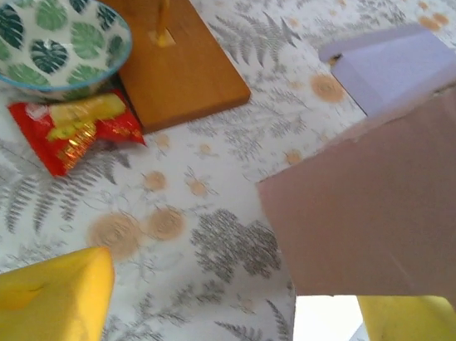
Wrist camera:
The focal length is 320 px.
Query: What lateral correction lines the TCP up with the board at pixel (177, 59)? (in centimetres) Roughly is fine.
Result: Left 6 centimetres.
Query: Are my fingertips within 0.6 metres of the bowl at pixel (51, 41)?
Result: Yes.
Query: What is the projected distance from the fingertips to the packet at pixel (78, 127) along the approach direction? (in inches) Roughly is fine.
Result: 7 inches.
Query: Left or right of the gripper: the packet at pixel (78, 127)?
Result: Left.
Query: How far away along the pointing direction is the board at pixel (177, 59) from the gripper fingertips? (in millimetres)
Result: 279 millimetres.
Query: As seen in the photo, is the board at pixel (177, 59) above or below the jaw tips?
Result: Above.
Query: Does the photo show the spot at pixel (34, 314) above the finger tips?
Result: No.
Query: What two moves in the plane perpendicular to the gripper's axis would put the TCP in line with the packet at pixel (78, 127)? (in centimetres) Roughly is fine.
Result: Left 12 centimetres, down 3 centimetres.
